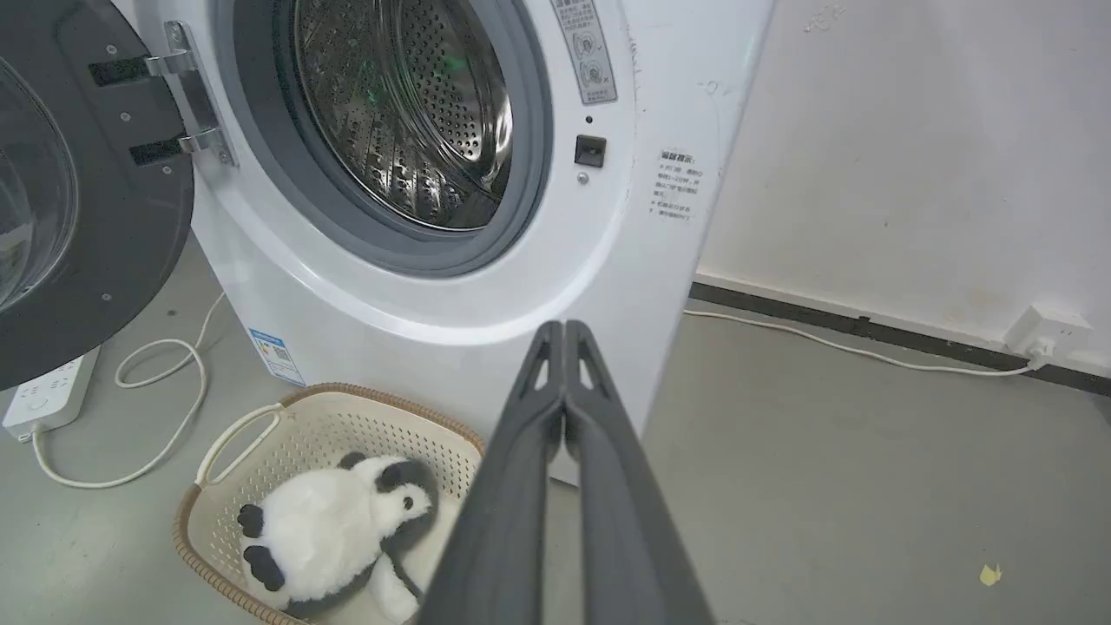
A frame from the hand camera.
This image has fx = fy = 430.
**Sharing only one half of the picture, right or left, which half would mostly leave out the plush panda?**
right

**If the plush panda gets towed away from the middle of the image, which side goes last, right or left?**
right

